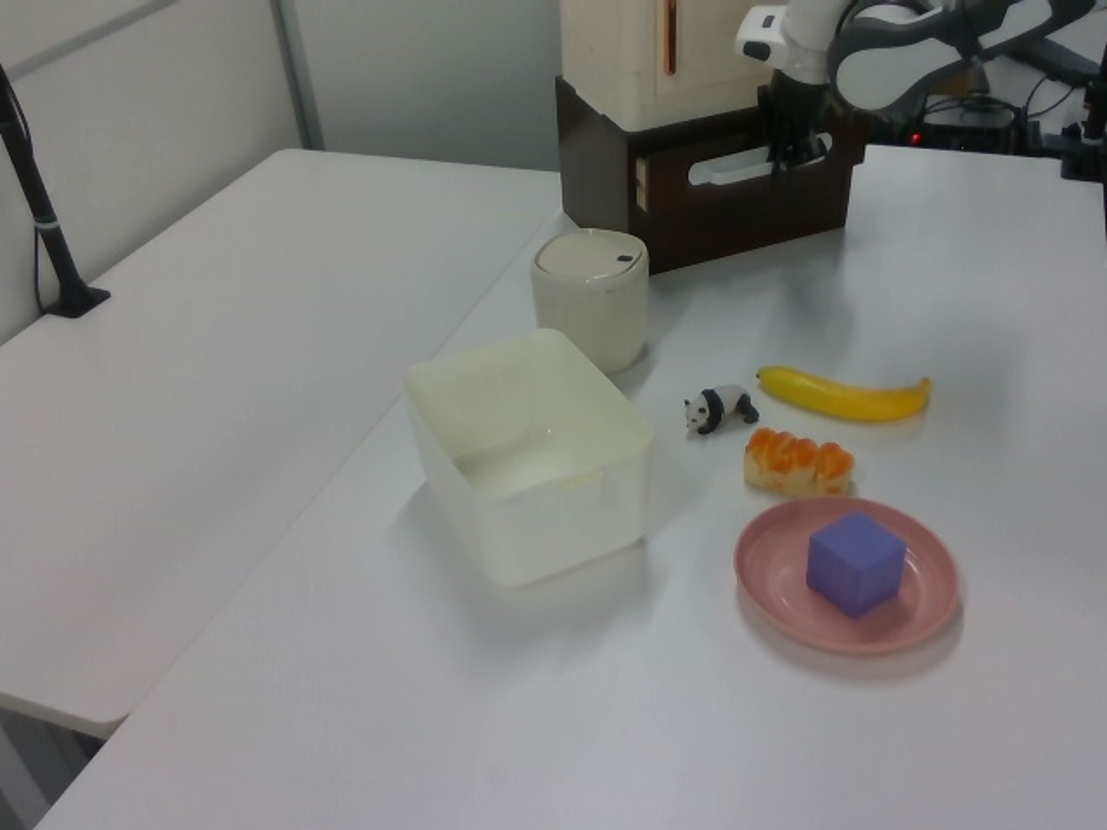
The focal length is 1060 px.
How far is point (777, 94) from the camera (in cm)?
124.4
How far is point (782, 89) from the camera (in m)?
1.231
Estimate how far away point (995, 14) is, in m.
0.958
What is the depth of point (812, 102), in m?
1.228
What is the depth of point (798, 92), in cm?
121.9
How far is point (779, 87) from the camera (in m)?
1.235
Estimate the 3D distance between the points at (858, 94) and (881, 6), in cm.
8.8
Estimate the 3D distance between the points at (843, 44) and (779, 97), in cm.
18.8
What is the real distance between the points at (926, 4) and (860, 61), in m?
0.092
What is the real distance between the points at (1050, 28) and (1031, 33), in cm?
1.6
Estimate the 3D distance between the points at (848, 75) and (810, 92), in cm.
16.2
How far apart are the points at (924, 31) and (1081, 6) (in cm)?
13.4
